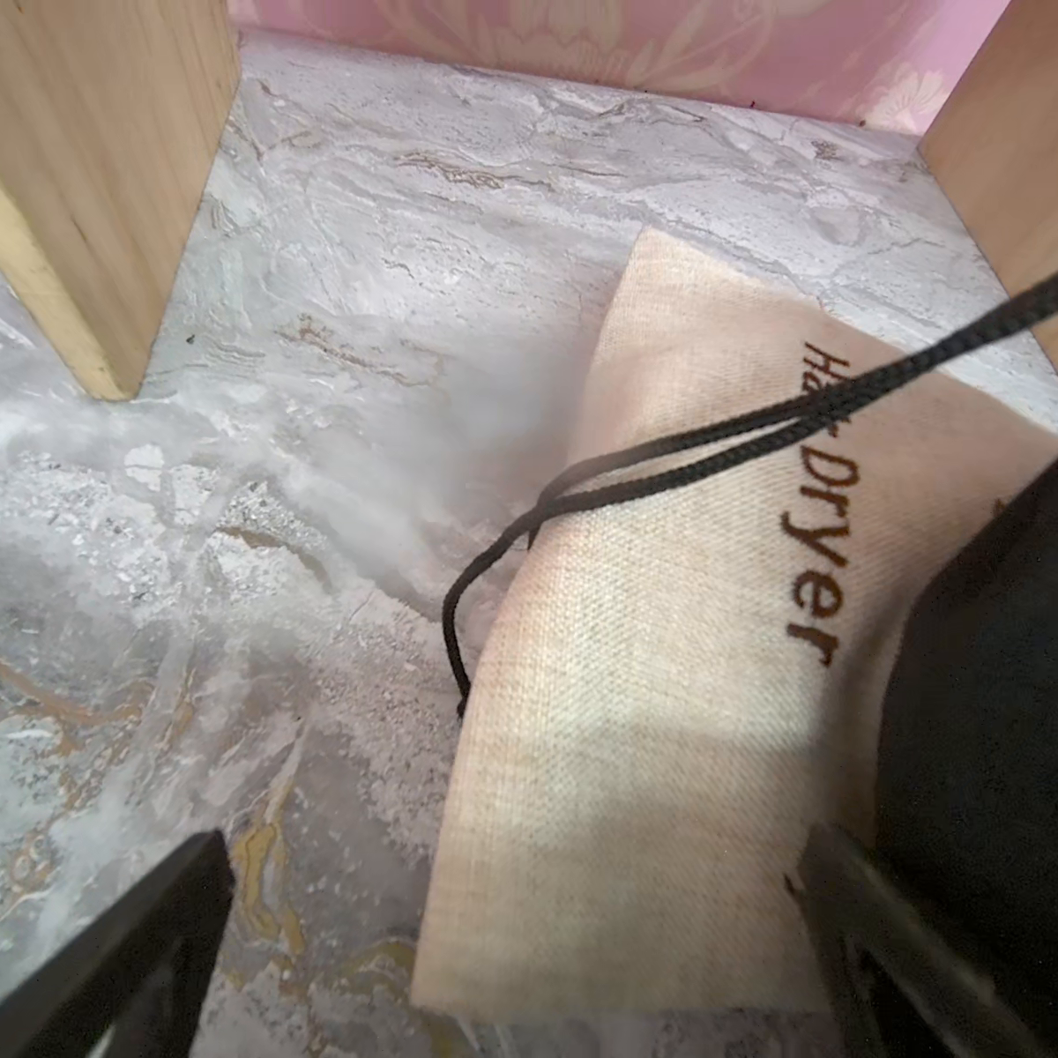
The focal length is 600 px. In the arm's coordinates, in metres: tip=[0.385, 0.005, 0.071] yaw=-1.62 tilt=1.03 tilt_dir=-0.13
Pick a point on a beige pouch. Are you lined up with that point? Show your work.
Beige pouch: pixel (669, 733)
Going straight down, the gripper lands at: (519, 855)
Offset right in the picture ≈ 0.026 m
Offset up in the picture ≈ 0.017 m
Picture right, in the arm's axes = (cos(yaw), sin(yaw)) = (cos(-1.62), sin(-1.62)) = (-0.049, -0.999)
Picture up, in the arm's axes = (-sin(yaw), cos(yaw)) = (0.999, -0.049)
Move = offset right × picture right + offset up × picture up = 0.026 × (-0.049, -0.999) + 0.017 × (0.999, -0.049) = (0.016, -0.027) m
Goal = tip + move = (0.385, 0.005) + (0.016, -0.027) = (0.401, -0.022) m
Distance to move = √(0.016² + (-0.027)²) = 0.031 m
Lined up (within 0.02 m)? 0.031 ≥ 0.02, so no
